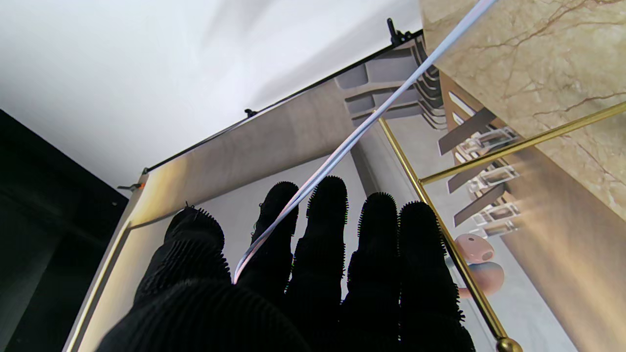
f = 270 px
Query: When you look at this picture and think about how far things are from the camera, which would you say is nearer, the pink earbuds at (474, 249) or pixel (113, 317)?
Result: the pink earbuds at (474, 249)
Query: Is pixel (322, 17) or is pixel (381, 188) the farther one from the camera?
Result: pixel (322, 17)
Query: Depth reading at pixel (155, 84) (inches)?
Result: 61.2 inches
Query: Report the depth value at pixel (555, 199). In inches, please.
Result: 16.7 inches
